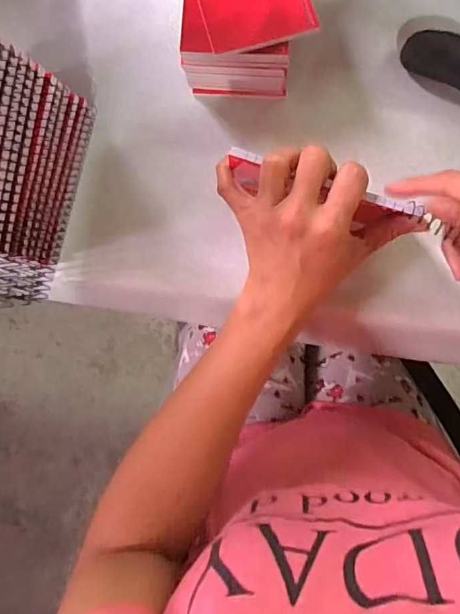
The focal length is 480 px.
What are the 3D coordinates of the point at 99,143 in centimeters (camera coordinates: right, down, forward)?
(-11.0, -14.1, 38.5)

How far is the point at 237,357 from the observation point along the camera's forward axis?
0.339 meters

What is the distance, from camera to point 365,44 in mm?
360

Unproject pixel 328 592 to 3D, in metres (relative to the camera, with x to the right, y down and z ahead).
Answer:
(0.050, 0.130, 0.283)

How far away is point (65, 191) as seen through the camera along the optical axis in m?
0.375

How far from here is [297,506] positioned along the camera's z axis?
34.9cm

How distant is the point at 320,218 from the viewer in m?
0.291

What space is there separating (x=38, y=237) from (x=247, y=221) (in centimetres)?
15.4

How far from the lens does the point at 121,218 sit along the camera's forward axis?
15.20 inches

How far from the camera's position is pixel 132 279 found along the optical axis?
0.395 metres

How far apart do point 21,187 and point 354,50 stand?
11.18 inches

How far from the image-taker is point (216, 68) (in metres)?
0.323

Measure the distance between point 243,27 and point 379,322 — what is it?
0.810ft

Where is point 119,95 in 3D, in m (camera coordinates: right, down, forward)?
(-0.096, -0.185, 0.383)

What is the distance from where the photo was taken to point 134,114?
385 mm

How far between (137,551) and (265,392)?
19.3 centimetres
